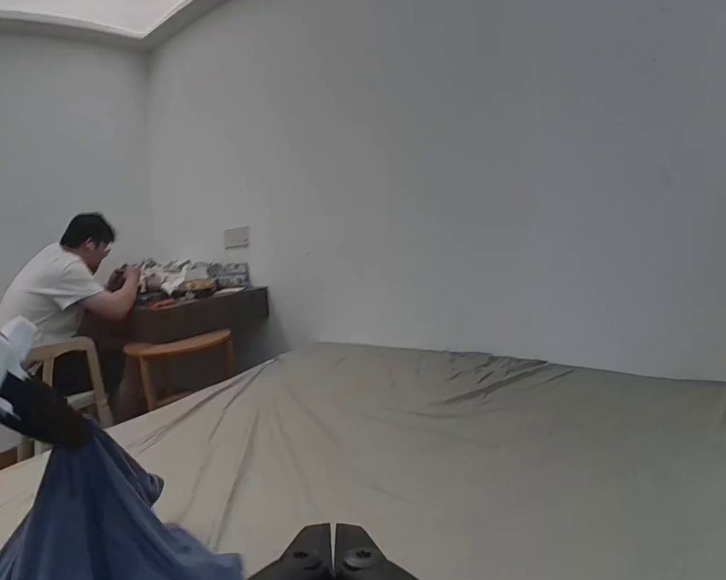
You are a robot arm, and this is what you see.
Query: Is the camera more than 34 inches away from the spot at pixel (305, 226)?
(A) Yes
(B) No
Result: (A) Yes
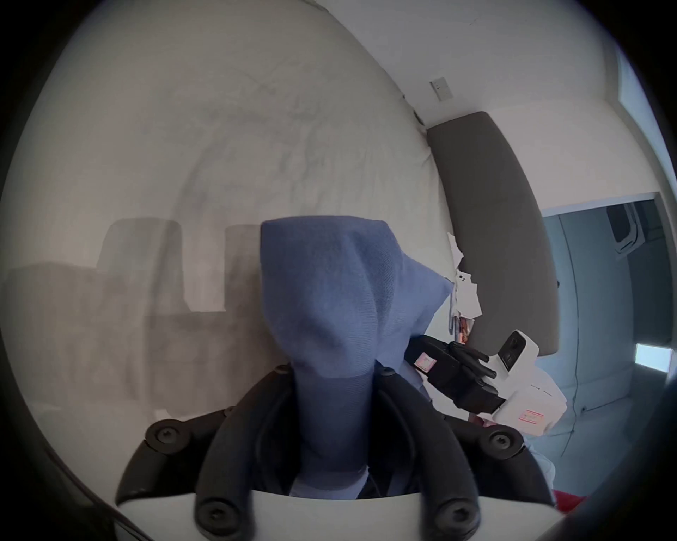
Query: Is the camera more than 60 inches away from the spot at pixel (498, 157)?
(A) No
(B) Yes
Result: (A) No
